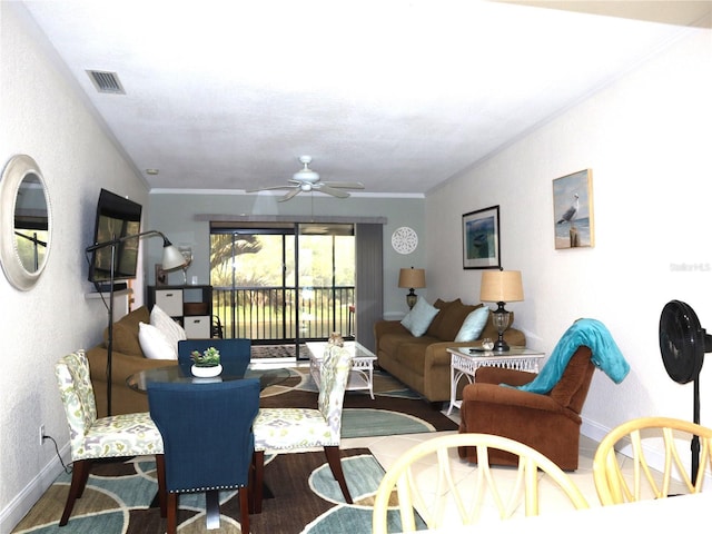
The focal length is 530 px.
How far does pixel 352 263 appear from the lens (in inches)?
339

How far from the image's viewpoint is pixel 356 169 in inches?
250

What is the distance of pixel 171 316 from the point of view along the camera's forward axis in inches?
269

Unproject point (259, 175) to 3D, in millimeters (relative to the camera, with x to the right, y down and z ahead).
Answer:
(-1188, -1133, 6570)

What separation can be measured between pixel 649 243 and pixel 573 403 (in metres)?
1.12

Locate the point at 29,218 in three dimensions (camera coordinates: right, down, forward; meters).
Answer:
(-1.67, -0.25, 2.72)

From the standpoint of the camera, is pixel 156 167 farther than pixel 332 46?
Yes

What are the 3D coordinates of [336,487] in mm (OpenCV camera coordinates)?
(-114, 1294, 3117)

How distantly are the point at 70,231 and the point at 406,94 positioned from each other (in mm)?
2501

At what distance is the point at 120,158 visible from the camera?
17.3 feet

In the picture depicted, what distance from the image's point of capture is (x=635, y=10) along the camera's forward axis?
2725 mm

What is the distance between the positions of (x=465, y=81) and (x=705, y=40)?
1358 millimetres

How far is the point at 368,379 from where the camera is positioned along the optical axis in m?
5.57

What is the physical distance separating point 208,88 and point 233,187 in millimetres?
3810

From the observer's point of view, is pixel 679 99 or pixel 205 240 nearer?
pixel 679 99

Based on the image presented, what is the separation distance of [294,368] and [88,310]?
356cm

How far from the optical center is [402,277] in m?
7.61

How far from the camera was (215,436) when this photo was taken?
89.5 inches

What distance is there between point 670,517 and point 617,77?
3251 millimetres

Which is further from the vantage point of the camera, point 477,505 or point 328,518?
point 328,518

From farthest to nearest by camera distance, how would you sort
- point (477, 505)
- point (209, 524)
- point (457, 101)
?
point (457, 101)
point (209, 524)
point (477, 505)

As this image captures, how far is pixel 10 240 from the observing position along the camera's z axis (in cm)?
248

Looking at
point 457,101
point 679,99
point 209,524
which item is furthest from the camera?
point 457,101
